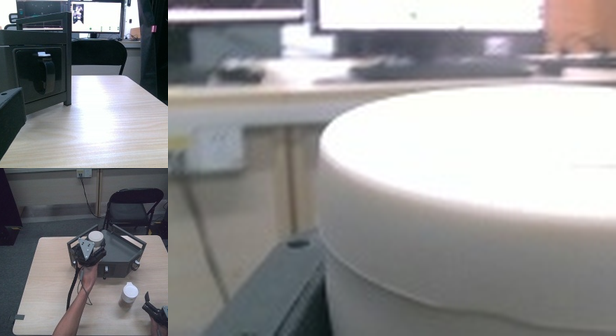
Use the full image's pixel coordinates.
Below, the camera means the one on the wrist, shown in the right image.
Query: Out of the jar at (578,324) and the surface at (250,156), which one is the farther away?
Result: the surface at (250,156)
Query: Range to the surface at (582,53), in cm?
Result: 198.1 centimetres
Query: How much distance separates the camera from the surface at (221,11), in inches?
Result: 69.9 inches
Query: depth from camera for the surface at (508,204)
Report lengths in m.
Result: 0.060 metres
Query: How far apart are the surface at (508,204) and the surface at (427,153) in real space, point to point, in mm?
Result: 15 millimetres
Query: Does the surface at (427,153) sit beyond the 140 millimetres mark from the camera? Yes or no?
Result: no
